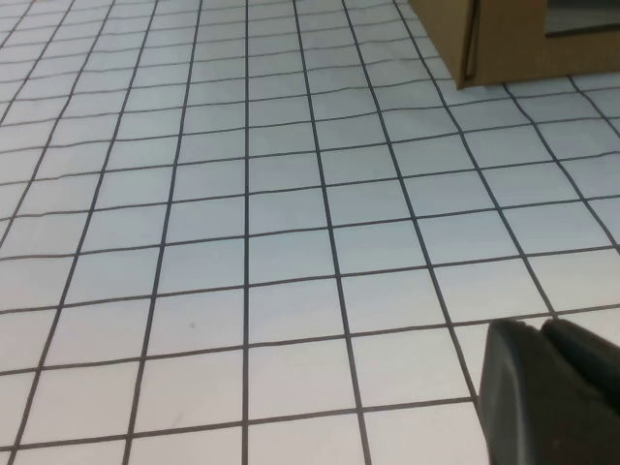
Operator: checking depth order, the spot at pixel x=446, y=347 or the spot at pixel x=437, y=134 nearer the camera?
Robot: the spot at pixel x=446, y=347
Operator: Depth reading at the spot at pixel x=232, y=416? [mm]
Robot: 239 millimetres
Operator: Estimate the distance between the camera and the spot at pixel x=443, y=206. [mm]
Robot: 323 millimetres
Operator: Estimate the camera's range to the spot at pixel x=509, y=147. [mm]
Robot: 357 millimetres
